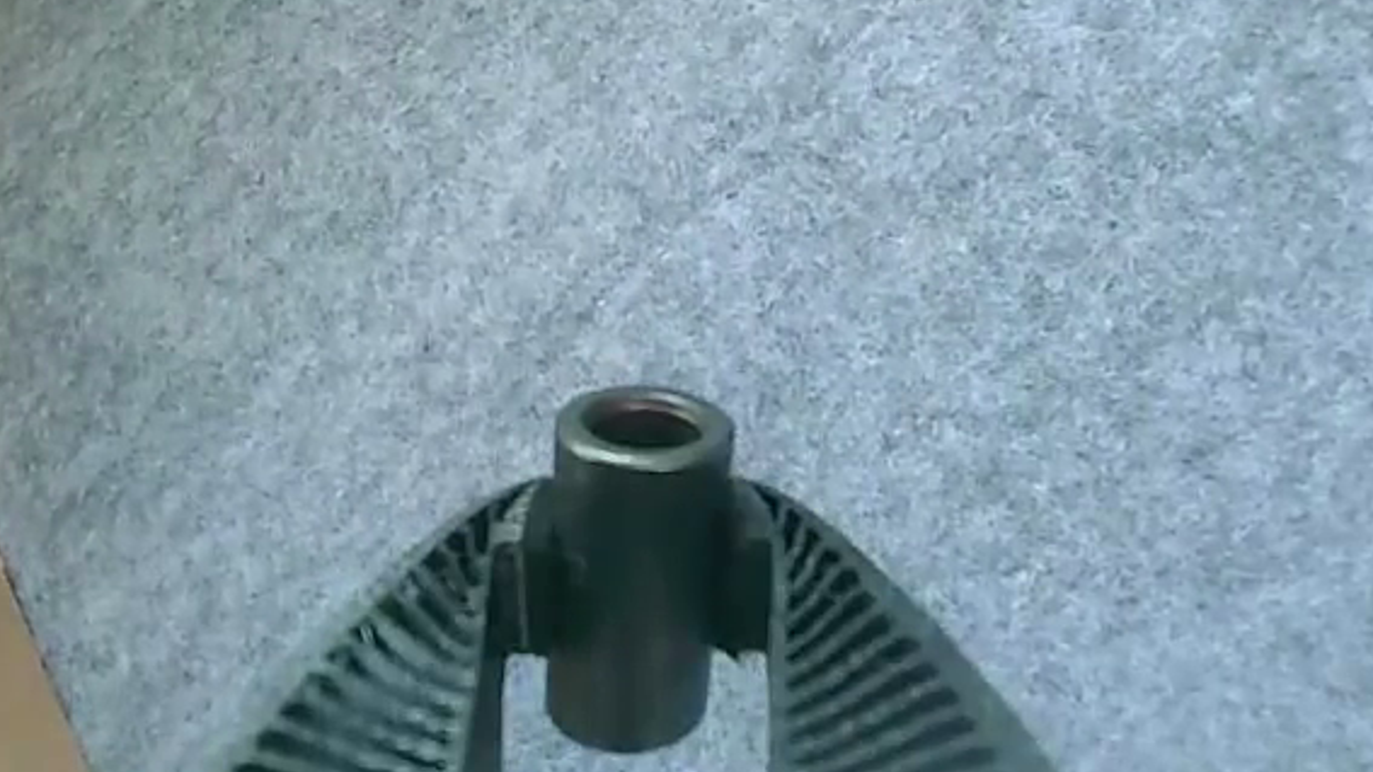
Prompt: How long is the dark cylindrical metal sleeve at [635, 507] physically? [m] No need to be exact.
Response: 0.04 meters

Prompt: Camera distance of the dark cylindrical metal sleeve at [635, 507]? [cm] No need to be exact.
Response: 11 centimeters

